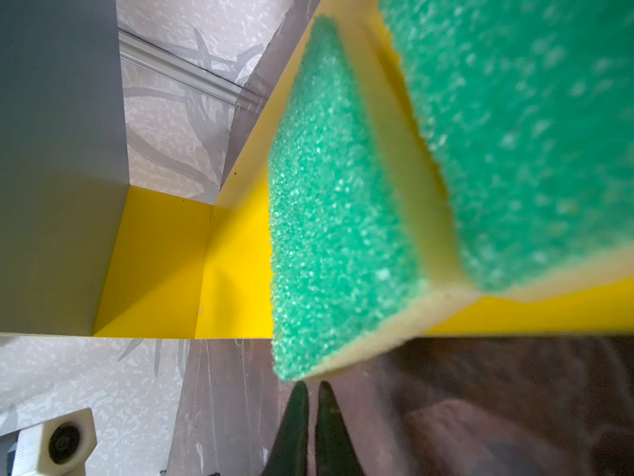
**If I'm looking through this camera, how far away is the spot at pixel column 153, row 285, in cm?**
Approx. 36.9 centimeters

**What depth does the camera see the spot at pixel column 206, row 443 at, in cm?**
Approx. 27.9 centimeters

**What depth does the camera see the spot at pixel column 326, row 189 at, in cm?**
Approx. 8.3 centimeters

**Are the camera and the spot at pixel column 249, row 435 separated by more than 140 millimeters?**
Yep

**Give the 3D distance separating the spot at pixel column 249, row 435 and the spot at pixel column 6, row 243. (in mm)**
Approx. 174 millimeters

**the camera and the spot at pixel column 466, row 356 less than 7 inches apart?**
Yep

